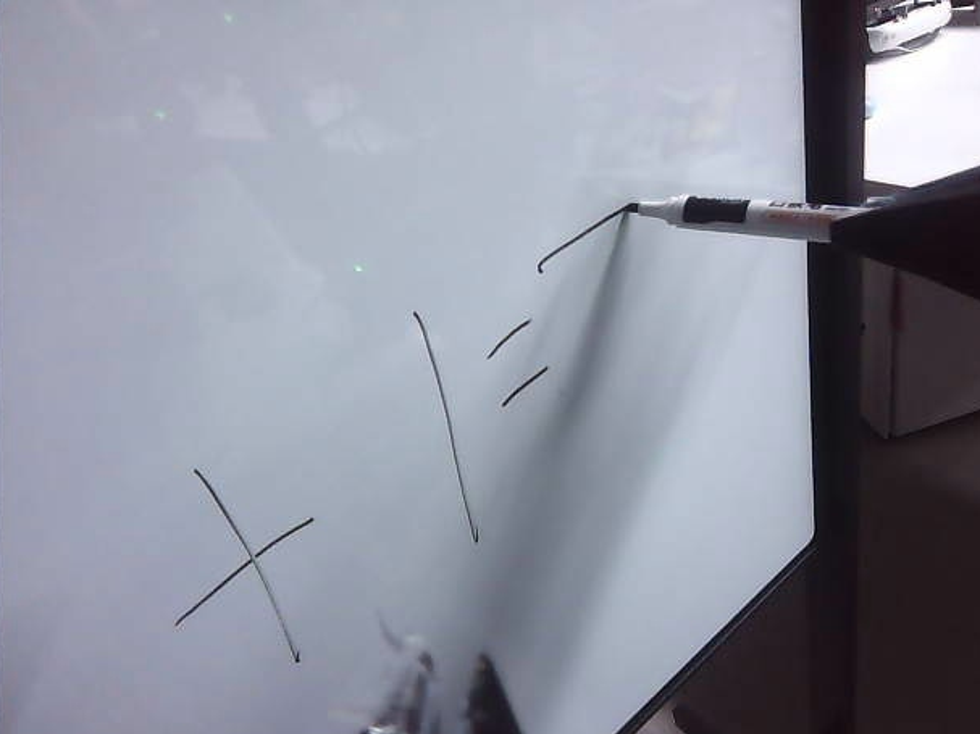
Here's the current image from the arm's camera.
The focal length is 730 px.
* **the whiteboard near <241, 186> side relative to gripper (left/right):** Left.
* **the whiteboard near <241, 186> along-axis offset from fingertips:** 177 millimetres.
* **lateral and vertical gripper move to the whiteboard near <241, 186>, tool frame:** Left by 84 millimetres / up by 21 millimetres.
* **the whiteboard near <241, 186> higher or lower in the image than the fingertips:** Higher.
